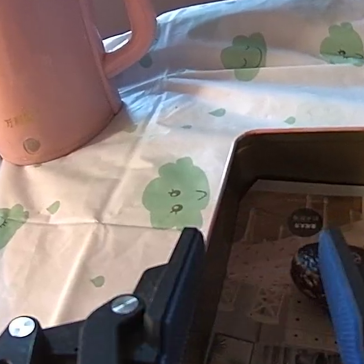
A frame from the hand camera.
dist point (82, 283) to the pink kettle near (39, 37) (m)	0.19
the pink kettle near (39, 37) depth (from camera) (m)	0.26
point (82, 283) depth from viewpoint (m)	0.19
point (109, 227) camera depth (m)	0.22
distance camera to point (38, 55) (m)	0.26
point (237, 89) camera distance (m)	0.30
